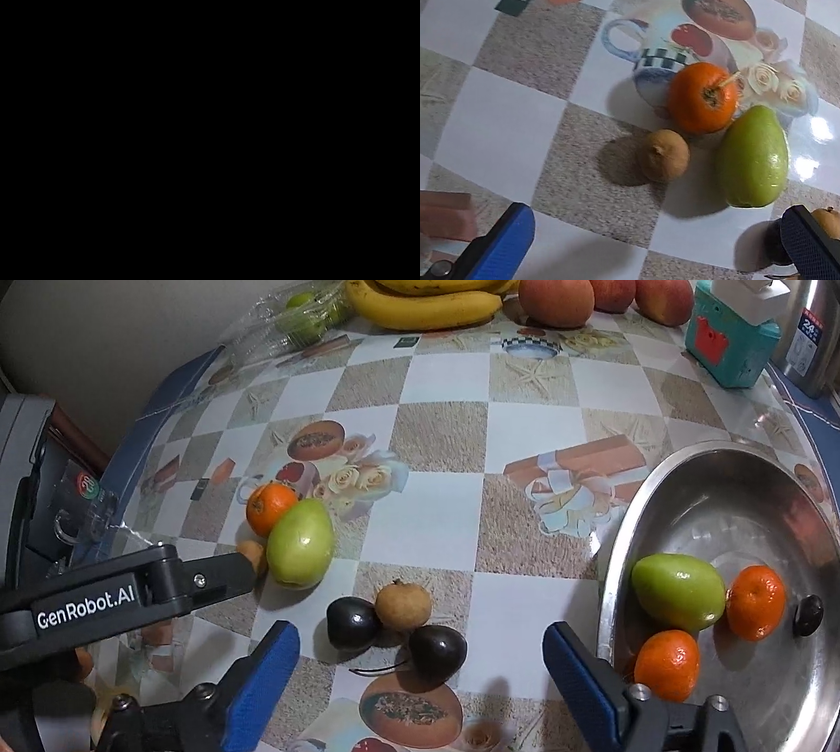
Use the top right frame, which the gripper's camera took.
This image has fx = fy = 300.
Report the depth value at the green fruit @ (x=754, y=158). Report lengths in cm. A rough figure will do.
13cm.

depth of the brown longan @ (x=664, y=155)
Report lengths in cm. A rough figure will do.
Somewhere near 14cm.

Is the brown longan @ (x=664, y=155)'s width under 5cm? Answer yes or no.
Yes

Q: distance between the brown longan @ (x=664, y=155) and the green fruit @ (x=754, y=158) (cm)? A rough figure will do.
Roughly 4cm.

